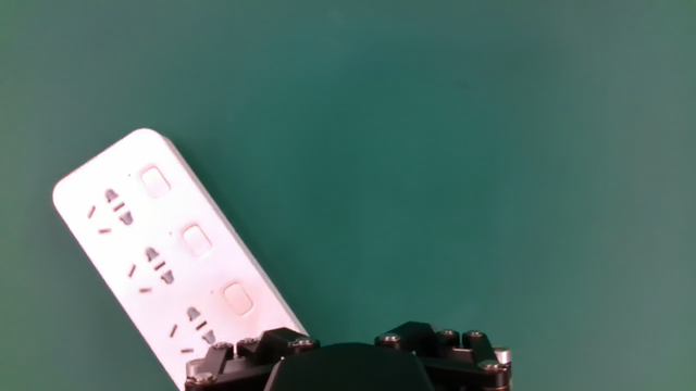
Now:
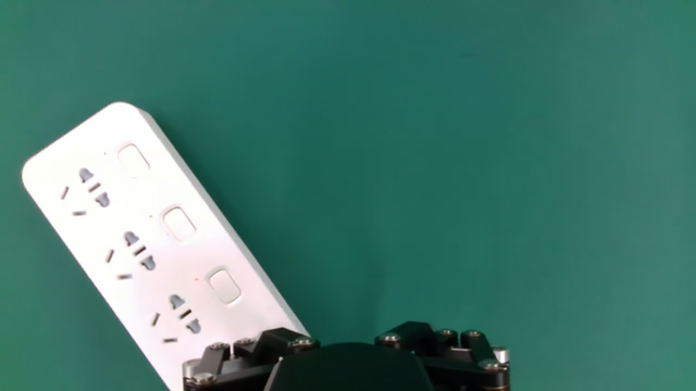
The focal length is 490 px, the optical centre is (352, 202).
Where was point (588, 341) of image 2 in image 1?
[587, 353]
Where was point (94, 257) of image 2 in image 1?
[116, 272]
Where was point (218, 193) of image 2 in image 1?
[232, 212]
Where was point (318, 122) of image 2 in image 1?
[325, 145]
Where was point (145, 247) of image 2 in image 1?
[164, 262]
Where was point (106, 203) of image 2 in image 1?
[129, 221]
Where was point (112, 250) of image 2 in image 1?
[134, 265]
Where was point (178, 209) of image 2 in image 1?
[196, 226]
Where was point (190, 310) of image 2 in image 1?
[206, 321]
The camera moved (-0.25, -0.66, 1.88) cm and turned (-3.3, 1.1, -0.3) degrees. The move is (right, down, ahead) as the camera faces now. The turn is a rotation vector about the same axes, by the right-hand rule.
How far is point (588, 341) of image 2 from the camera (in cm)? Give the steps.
In image 1: (587, 353)
Lens distortion: small
Without the rotation = (587, 353) rotated by (3.3, -1.1, 0.3) degrees = (571, 323)
Shift in y = 323 - 341 = -18 px
Pixels from centre = 323 - 202 = 121 px
Depth = (focal length * move down - pixels from centre * move ahead) / shift = (490 * (-0.66) - 121 * 1.88) / (-18) = (-323.4 - 227.48) / (-18) = -550.88 / (-18) = 30.6 cm
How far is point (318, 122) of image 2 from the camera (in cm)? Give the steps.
In image 1: (325, 145)
Lens distortion: small
Without the rotation = (325, 145) rotated by (3.3, -1.1, 0.3) degrees = (316, 116)
Shift in y = 116 - 122 = -6 px, too small to triangulate
Depth ≈ 30.1 cm
